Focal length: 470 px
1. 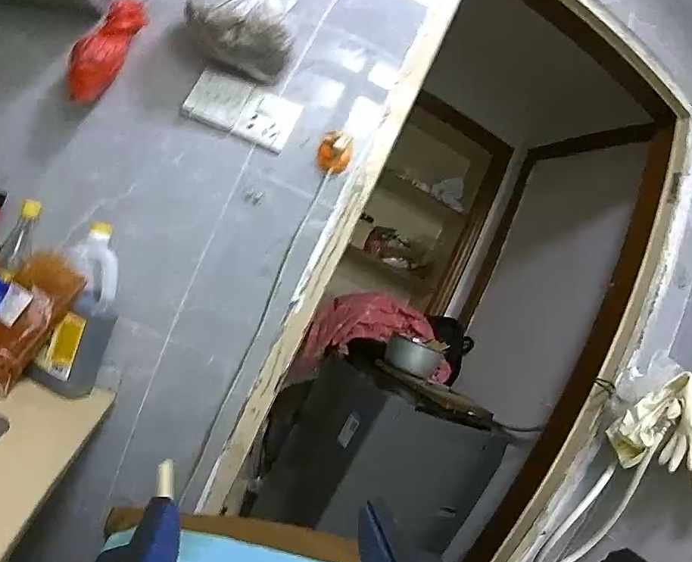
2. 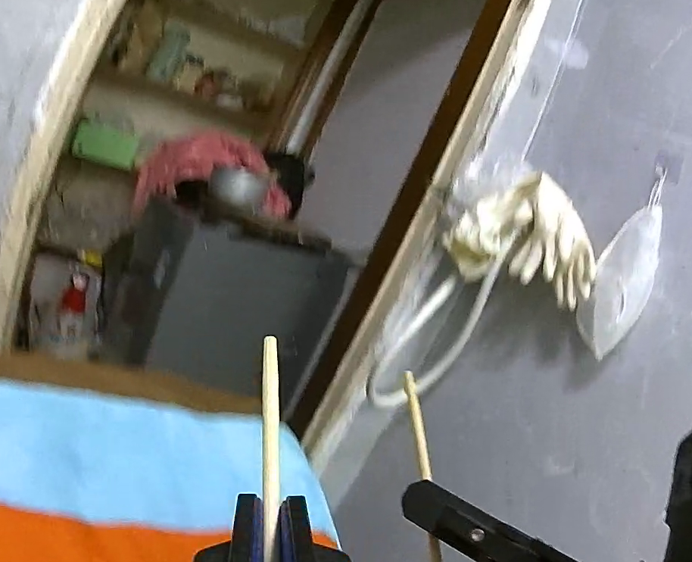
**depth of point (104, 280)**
1606 millimeters

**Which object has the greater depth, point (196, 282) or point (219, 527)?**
point (196, 282)

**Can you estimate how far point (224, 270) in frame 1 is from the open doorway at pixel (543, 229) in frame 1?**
1457 millimeters

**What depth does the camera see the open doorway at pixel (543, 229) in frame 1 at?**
1766 millimeters

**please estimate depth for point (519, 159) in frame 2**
956 millimeters

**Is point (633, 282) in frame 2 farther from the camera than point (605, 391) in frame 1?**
no

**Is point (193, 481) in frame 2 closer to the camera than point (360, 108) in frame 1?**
yes

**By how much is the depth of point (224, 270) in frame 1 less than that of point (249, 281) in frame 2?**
474 millimeters

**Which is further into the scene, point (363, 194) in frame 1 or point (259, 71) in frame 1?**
point (363, 194) in frame 1

